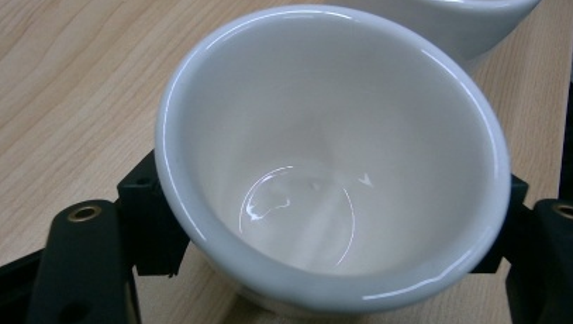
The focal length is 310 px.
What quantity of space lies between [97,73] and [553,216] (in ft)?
0.57

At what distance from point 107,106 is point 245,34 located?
0.10 meters

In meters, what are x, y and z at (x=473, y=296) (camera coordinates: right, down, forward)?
(0.069, 0.049, 0.111)

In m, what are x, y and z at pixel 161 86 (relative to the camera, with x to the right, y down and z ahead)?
(-0.058, -0.035, 0.142)

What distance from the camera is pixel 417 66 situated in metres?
0.07

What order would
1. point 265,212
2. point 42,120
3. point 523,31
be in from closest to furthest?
point 265,212
point 42,120
point 523,31

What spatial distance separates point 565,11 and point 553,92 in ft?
0.26

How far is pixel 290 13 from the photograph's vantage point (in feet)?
0.23

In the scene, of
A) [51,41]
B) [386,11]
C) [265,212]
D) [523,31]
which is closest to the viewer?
[386,11]

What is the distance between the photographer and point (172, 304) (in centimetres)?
10.1

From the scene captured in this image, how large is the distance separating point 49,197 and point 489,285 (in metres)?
0.17

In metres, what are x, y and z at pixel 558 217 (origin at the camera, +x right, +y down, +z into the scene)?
(0.061, 0.012, 0.068)

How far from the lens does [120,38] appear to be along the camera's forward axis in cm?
15.4

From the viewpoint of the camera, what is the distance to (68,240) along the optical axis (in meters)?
0.06

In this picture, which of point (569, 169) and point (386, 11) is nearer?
point (386, 11)

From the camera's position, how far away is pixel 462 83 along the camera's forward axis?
6.7 centimetres

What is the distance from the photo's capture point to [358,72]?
0.08 meters

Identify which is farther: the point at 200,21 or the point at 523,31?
the point at 523,31

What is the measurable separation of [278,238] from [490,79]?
14.8cm

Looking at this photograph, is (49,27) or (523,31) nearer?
(49,27)

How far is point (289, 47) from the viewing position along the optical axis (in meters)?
0.08

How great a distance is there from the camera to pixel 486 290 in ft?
0.37
